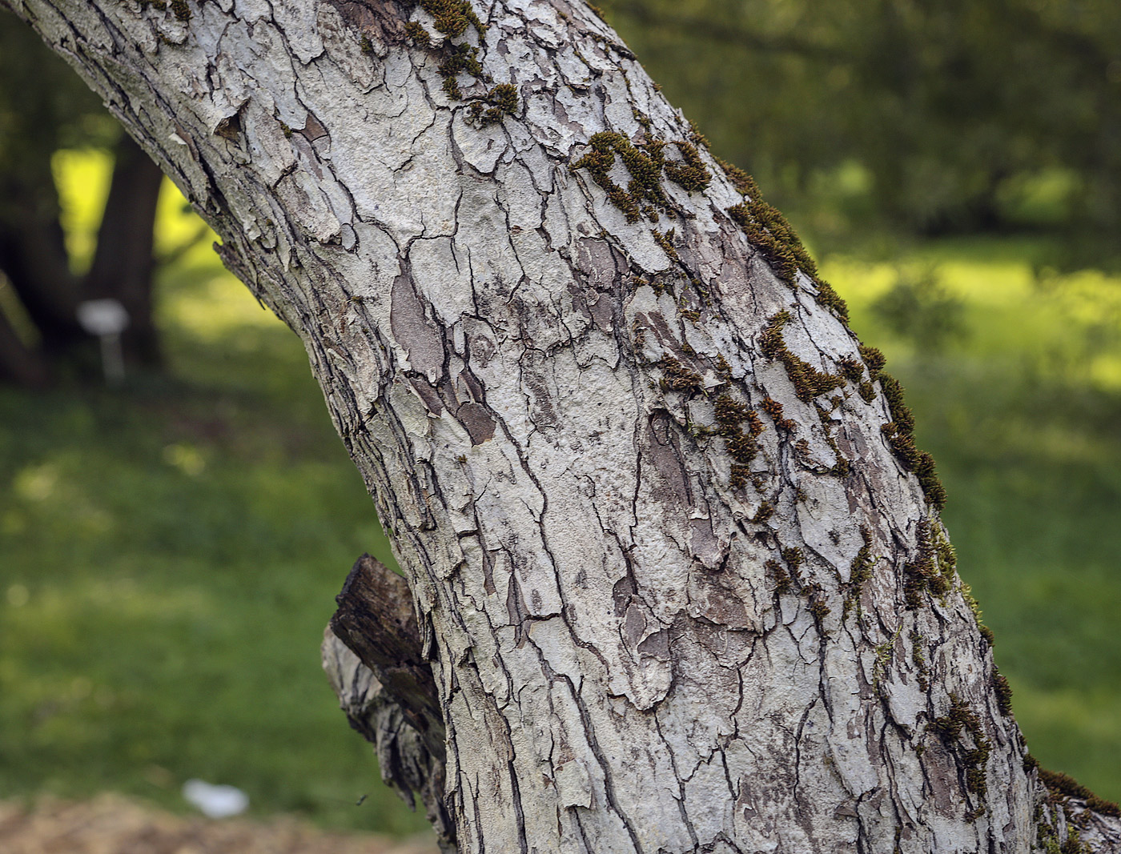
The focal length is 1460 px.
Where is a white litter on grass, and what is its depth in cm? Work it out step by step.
Location: (215, 799)
Opposite edges: (182, 790), (248, 807)
Span in pixels = sqrt((248 - 182)**2 + (807 - 790)**2) = 68 px
Physical span ~ 20.0 cm
Distance from the camera = focal length * physical span / span in pixels = 1460 * 20.0 / 68 = 429.4 cm
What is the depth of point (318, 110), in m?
2.349
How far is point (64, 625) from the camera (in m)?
5.218
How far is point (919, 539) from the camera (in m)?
2.389
